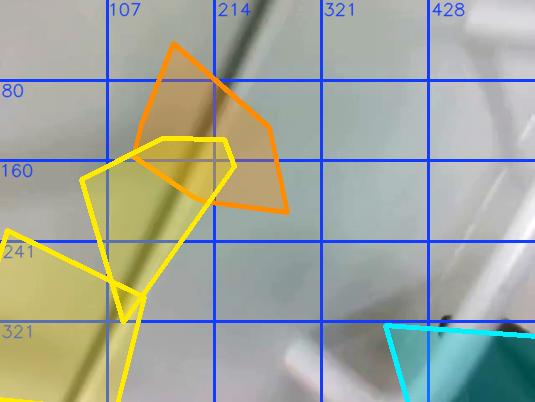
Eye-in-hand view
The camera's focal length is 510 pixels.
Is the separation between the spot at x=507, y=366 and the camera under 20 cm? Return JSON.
{"answer": true}
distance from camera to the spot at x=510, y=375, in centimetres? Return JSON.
{"answer_cm": 8.9}
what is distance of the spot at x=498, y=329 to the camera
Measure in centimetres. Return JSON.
{"answer_cm": 10.7}
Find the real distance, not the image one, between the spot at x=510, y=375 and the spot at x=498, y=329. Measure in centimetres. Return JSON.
{"answer_cm": 2.0}
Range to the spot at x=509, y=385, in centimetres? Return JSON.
{"answer_cm": 8.5}
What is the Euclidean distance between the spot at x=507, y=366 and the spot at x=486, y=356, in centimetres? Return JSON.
{"answer_cm": 0.5}
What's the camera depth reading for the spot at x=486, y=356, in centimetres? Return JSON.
{"answer_cm": 9.6}
